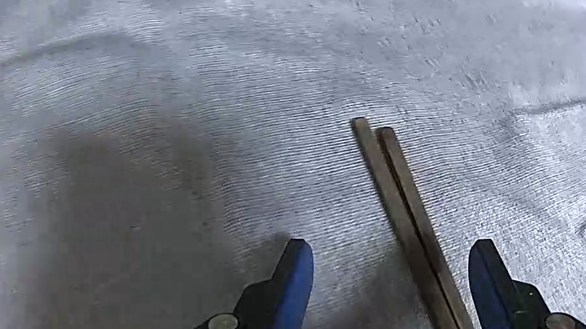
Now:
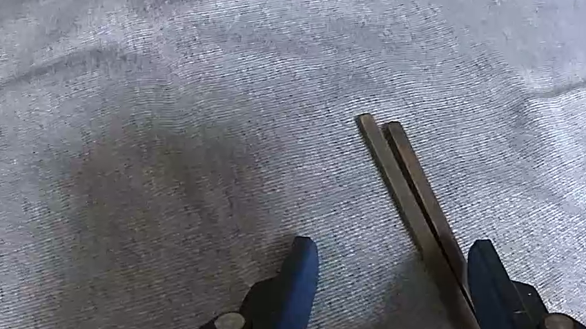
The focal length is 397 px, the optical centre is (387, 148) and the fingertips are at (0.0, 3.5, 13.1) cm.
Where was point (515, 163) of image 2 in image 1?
[499, 174]
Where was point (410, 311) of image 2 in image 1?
[391, 306]
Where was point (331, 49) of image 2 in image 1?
[331, 53]
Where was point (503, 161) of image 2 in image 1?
[488, 172]
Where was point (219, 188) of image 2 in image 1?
[217, 178]
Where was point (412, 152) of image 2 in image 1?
[402, 157]
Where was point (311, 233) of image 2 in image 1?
[303, 226]
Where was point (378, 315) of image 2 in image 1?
[361, 308]
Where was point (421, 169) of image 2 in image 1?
[410, 173]
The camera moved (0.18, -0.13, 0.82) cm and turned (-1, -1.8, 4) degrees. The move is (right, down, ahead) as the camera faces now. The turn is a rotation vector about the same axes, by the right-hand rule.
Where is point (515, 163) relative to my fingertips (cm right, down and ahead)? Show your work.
Same point in image 1: (499, 174)
Lens distortion: small
Corrected for the turn = (499, 174) rotated by (1, 1.8, -4) degrees = (514, 159)
Parallax in y = 159 - 163 = -4 px, too small to triangulate
Estimated depth: about 16.9 cm
Right of the camera: about 5.7 cm
Down from the camera: about 0.7 cm
Offset = (right, down, depth) - fingertips = (5.7, 0.7, 16.9) - (0.0, 3.5, 13.1) = (5.7, -2.8, 3.8) cm
Between the fingers? no
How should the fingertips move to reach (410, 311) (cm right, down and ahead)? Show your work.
Same point in image 1: (391, 306)
Lens distortion: small
Corrected for the turn = (391, 306) rotated by (1, 1.8, -4) degrees = (414, 297)
Parallax in y = 297 - 311 = -14 px
Pixels from centre = 297 - 148 = 149 px
Depth = (focal length * move down - pixels from centre * move ahead) / parallax = (397 * (-0.13) - 149 * 0.82) / (-14) = (-51.61 - 122.18) / (-14) = -173.79 / (-14) = 12.4 cm
Right of the camera: about 0.8 cm
Down from the camera: about 5.4 cm
Offset = (right, down, depth) - fingertips = (0.8, 5.4, 12.4) - (0.0, 3.5, 13.1) = (0.8, 1.9, -0.7) cm
Between the fingers? maybe
